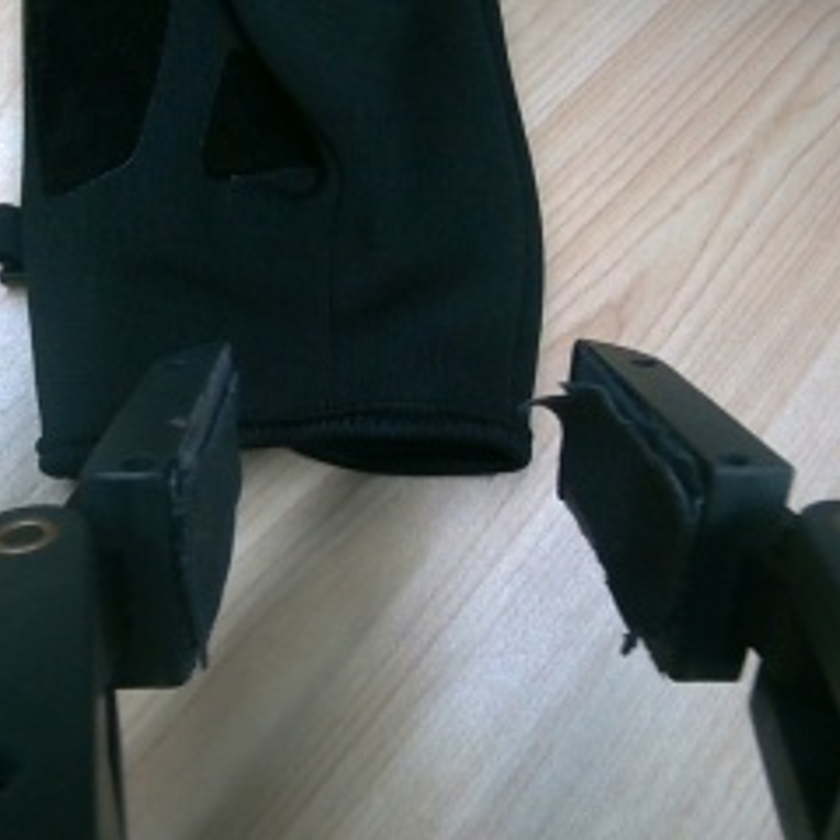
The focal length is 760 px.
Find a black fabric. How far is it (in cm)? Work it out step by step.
Position in the image: (306, 229)
Endpoints: (22, 238), (537, 238)
Size in the image = 537 - 22 = 515 px
Actual size ≈ 9.3 cm
Depth = focal length · actual size / size in the image = 760 · 9.3 / 515 = 13.7 cm
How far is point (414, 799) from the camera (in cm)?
12.3
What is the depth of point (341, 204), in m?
0.138
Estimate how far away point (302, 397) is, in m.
0.123
